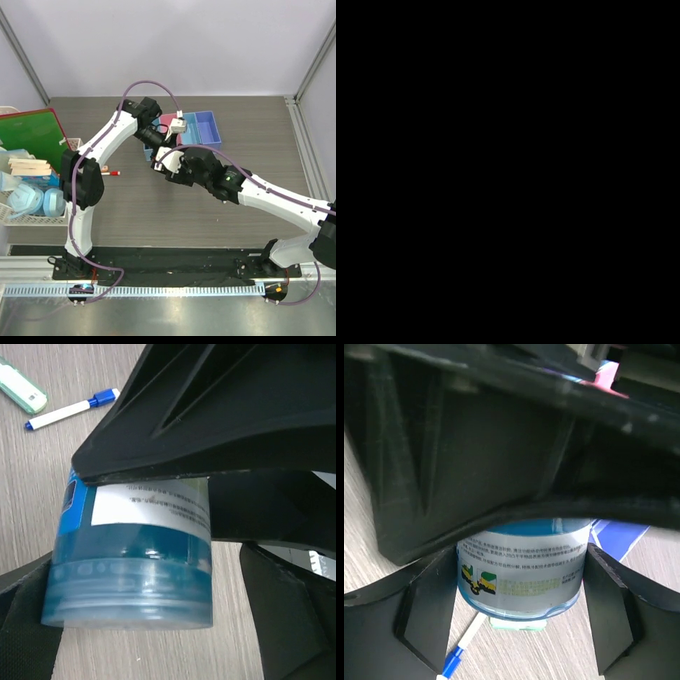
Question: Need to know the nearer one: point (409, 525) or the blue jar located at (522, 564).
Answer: point (409, 525)

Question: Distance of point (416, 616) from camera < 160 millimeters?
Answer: yes

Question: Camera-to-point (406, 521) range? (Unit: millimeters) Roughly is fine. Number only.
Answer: 82

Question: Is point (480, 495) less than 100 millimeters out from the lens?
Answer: yes

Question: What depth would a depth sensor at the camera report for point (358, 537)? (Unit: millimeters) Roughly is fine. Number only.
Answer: 270

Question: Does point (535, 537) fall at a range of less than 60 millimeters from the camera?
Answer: no

